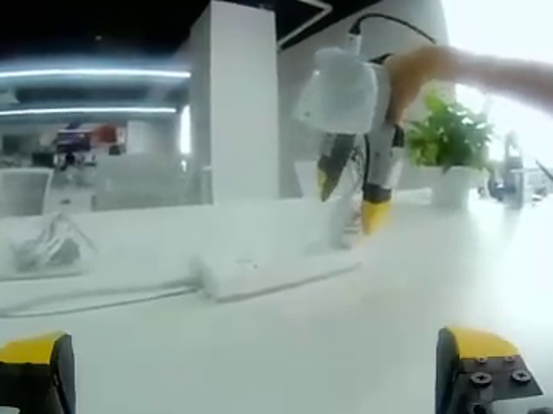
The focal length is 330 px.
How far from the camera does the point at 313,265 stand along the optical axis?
35.5 centimetres

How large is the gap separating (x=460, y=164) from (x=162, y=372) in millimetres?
963

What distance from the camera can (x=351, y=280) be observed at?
1.119ft

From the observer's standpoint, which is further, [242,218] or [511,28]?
[511,28]

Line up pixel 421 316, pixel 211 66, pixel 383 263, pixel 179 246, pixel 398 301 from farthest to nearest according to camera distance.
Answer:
pixel 211 66, pixel 179 246, pixel 383 263, pixel 398 301, pixel 421 316

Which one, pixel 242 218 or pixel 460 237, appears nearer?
pixel 460 237

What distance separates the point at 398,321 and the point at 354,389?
3.78 inches

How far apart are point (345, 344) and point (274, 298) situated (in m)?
0.099

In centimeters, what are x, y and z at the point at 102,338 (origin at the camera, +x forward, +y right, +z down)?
(20.6, -12.5, 10.0)

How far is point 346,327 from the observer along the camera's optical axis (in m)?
0.244

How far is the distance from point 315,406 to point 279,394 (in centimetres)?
2.3

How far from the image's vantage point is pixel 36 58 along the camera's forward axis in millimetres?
3122

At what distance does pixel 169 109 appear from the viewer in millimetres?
4445

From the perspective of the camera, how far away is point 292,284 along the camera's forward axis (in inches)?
13.33

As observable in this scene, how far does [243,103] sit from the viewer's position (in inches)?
118.73

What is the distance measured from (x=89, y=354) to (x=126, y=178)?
1.144 metres

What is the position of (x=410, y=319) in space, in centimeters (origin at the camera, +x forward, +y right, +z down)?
(24.6, 11.1, 9.4)

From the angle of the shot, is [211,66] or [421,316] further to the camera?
[211,66]

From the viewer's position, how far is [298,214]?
0.736 meters

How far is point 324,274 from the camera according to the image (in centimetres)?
36.1

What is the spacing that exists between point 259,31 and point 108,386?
3388 millimetres

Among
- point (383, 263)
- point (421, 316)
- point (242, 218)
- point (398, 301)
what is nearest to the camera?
point (421, 316)

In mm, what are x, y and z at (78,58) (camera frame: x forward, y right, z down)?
(3397, -2533, -1889)
